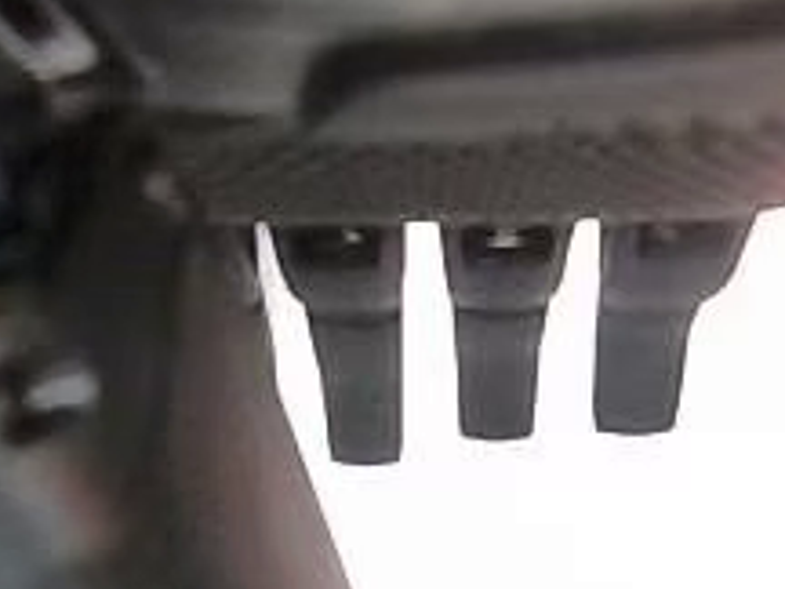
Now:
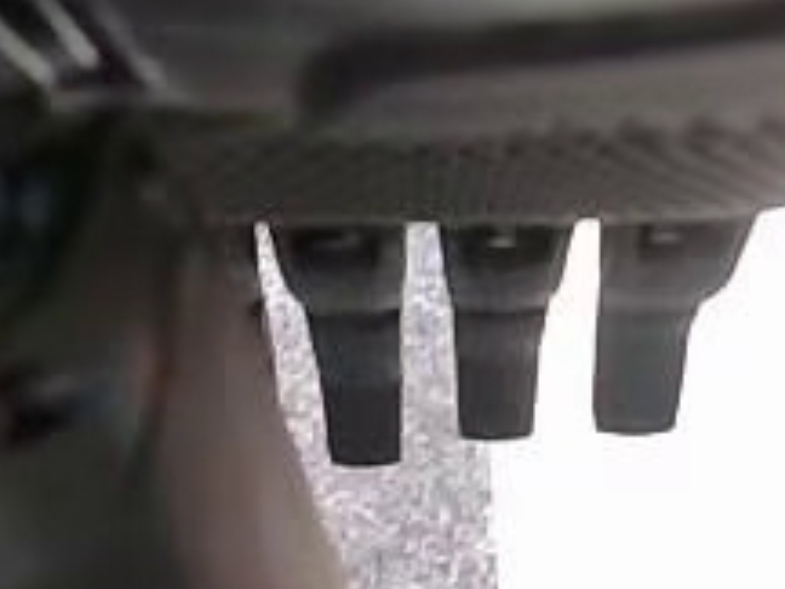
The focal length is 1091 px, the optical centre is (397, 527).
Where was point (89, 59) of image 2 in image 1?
on the gripper
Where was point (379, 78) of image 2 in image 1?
on the gripper
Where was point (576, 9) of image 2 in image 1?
on the gripper
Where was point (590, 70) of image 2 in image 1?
on the gripper
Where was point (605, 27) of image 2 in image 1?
on the gripper
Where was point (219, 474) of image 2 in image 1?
on the gripper
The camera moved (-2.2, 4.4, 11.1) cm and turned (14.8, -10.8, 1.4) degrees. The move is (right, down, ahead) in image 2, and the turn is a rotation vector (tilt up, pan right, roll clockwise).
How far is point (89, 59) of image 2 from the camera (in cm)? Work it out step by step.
In image 1: it moves with the camera, so can't triangulate
Depth by eye ~ 4.8 cm
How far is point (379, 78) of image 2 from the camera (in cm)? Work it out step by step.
In image 1: it moves with the camera, so can't triangulate
Depth by eye ~ 4.9 cm
